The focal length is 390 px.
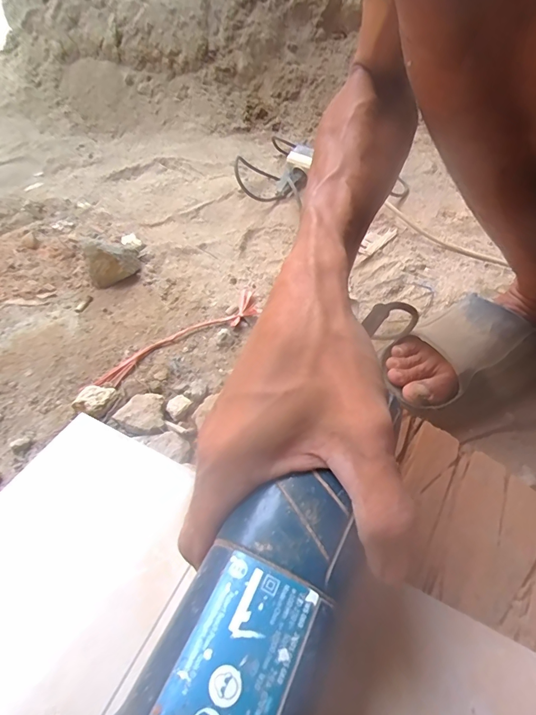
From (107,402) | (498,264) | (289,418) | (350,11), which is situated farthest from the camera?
(350,11)

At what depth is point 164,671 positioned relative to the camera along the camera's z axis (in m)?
0.130

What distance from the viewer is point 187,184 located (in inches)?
30.27

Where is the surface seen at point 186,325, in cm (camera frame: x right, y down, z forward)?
(-10.9, -4.3, 52.2)

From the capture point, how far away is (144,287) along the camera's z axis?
22.60 inches

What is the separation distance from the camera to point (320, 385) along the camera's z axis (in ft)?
0.550

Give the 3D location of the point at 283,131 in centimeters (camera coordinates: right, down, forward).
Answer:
(3.7, -54.8, 94.8)

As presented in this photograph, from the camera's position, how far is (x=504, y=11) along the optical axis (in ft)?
0.566

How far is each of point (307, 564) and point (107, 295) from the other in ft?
1.661

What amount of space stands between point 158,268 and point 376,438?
0.533 metres

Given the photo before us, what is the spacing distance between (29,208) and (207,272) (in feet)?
1.224

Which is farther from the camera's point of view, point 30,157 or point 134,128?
point 134,128

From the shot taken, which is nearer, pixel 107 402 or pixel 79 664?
pixel 79 664

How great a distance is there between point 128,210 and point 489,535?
73.1cm

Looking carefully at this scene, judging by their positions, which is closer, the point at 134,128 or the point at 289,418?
the point at 289,418

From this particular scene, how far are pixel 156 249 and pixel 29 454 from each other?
38.2cm

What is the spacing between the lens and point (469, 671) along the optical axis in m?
0.198

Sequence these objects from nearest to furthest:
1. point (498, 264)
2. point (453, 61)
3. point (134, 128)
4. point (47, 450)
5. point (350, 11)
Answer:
point (453, 61), point (47, 450), point (498, 264), point (134, 128), point (350, 11)

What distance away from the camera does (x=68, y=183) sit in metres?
0.760

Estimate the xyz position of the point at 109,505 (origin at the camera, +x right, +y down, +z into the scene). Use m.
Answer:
(-0.101, 0.094, 0.248)

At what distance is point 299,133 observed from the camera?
3.101ft

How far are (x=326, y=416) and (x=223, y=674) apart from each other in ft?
0.313

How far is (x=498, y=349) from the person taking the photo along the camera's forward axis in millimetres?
398
